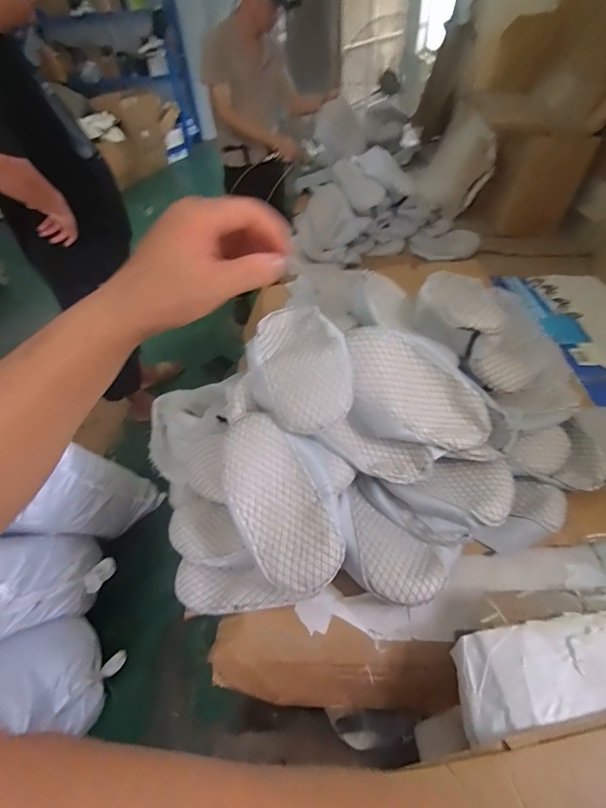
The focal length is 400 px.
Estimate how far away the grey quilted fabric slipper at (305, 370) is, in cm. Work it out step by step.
Edges: (300, 306), (300, 435)
True size parallel to the image plane ≈ 26.0 cm
Apparent size = 435 - 306 = 129 px
Depth = focal length * true size / apparent size = 400 * 26.0 / 129 = 80.6 cm
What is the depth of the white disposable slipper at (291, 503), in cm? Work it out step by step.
Edges: (233, 425), (320, 590)
True size parallel to the image plane ≈ 34.0 cm
Apparent size = sqrt((320 - 233)^2 + (590 - 425)^2) = 187 px
Depth = focal length * true size / apparent size = 400 * 34.0 / 187 = 72.7 cm
